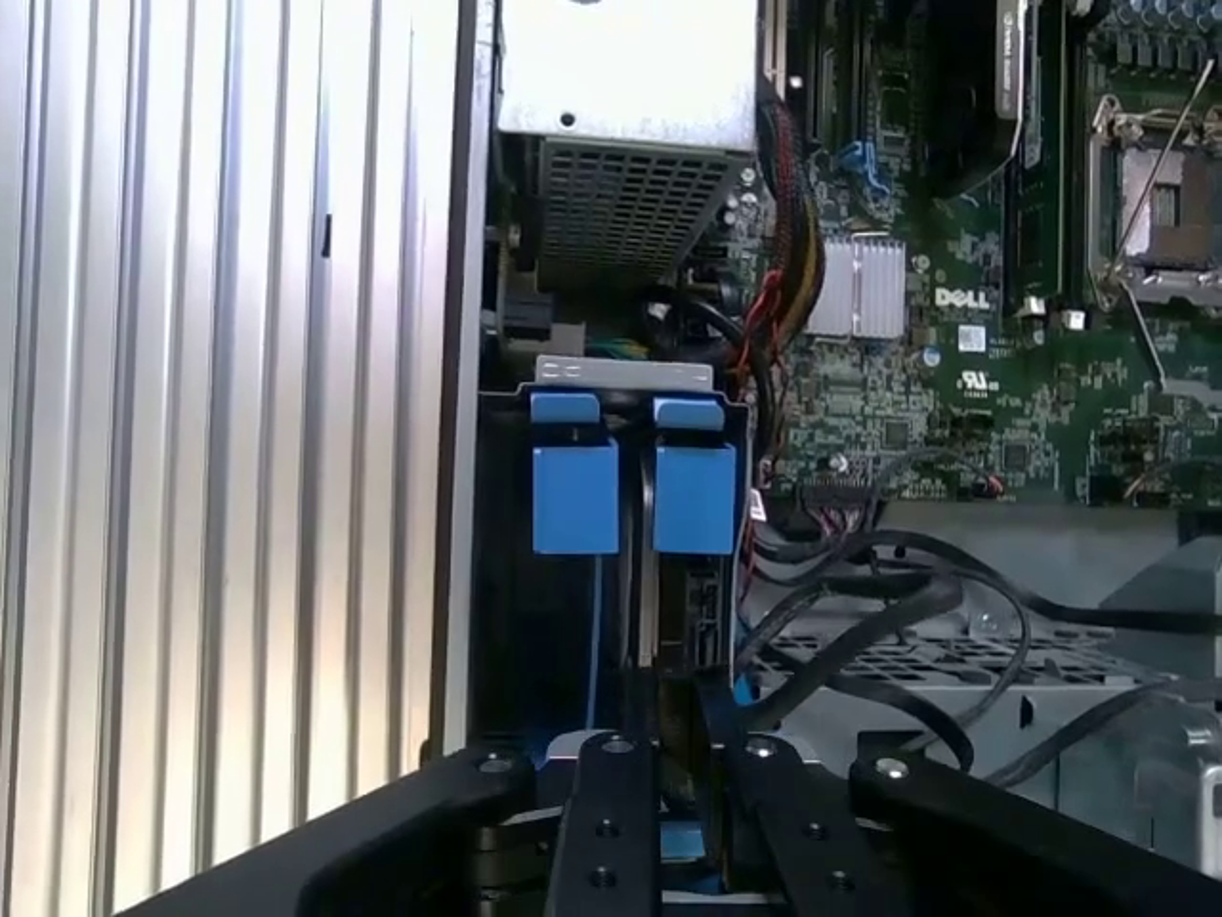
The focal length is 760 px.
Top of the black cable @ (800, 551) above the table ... 20mm.
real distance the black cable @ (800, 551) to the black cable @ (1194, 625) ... 142mm.
